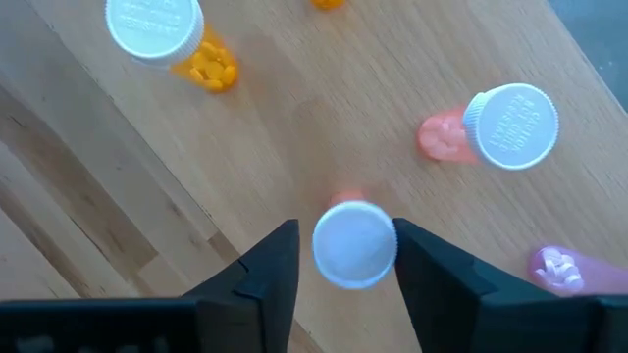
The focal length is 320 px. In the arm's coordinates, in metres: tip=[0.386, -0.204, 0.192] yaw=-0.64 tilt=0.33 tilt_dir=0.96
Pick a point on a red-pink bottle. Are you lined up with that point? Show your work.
Red-pink bottle: pixel (353, 243)
Where the gripper would land: (351, 230)
Error right in the image ≈ 0.000 m
Error up in the image ≈ -0.001 m
Image right, in the arm's axes = (cos(yaw), sin(yaw)) = (cos(-0.64), sin(-0.64)) = (0.802, -0.597)
Image up, in the arm's axes = (-sin(yaw), cos(yaw)) = (0.597, 0.802)
Move = error right × image right + error up × image up = 0.000 × (0.802, -0.597) + (-0.001) × (0.597, 0.802) = (-0.001, -0.001) m
Target = tip + move = (0.386, -0.204) + (-0.001, -0.001) = (0.385, -0.205) m
Length of the move = √((-0.001)² + (-0.001)²) = 0.001 m
Lined up (within 0.02 m)? 0.001 < 0.02, so yes
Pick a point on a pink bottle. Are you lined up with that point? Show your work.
Pink bottle: pixel (564, 267)
Where the gripper would land: (351, 230)
Error right in the image ≈ 0.108 m
Error up in the image ≈ -0.027 m
Image right, in the arm's axes = (cos(yaw), sin(yaw)) = (cos(-0.64), sin(-0.64)) = (0.802, -0.597)
Image up, in the arm's axes = (-sin(yaw), cos(yaw)) = (0.597, 0.802)
Move = error right × image right + error up × image up = 0.108 × (0.802, -0.597) + (-0.027) × (0.597, 0.802) = (0.070, -0.086) m
Target = tip + move = (0.386, -0.204) + (0.070, -0.086) = (0.456, -0.290) m
Length of the move = √(0.070² + (-0.086)²) = 0.111 m
Lined up (within 0.02 m)? 0.111 ≥ 0.02, so no
